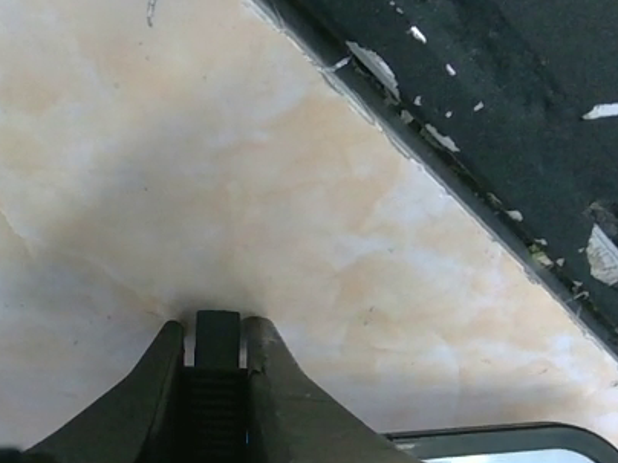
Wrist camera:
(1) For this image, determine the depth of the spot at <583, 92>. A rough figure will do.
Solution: Close to 5in.
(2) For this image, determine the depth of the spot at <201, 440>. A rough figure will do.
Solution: Close to 5in.
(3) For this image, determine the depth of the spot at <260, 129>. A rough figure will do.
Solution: Close to 5in.
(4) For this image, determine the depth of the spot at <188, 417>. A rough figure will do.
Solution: Close to 5in.
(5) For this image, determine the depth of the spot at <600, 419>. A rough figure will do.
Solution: Close to 7in.
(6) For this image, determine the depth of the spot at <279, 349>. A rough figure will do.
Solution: Close to 5in.
